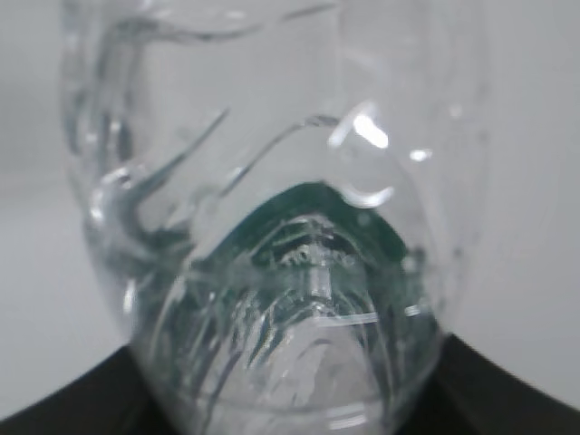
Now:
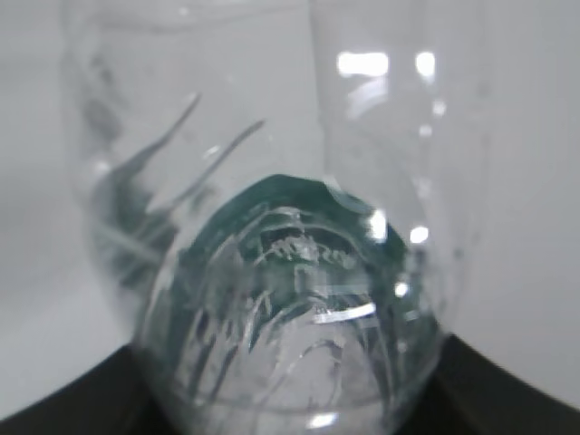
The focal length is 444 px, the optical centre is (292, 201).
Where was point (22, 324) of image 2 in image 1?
out of view
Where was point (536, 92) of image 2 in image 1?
[514, 165]
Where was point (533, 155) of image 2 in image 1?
[495, 221]
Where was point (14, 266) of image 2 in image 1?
out of view
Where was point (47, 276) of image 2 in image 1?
out of view
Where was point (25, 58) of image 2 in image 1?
out of view
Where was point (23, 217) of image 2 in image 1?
out of view
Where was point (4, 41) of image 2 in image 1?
out of view
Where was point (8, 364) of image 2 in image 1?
out of view
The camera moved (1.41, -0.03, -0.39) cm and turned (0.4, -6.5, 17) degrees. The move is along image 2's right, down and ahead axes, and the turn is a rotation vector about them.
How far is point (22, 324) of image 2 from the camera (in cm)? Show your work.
In image 1: out of view, so can't triangulate
Depth ≈ 27.2 cm
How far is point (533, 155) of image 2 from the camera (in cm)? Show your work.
In image 1: (495, 221)
Lens distortion: small
Without the rotation = (495, 221) rotated by (-0.4, 6.5, -17) degrees = (556, 154)
Disparity in x = 556 - 533 = 23 px
Pixels from centre = 556 - 292 = 264 px
Depth = (focal length × move right - pixels from centre × move ahead) / disparity = (444 × 1.41 - 264 × (-0.39)) / 23 = (626.04 - (-102.96)) / 23 = 729 / 23 = 31.7 cm
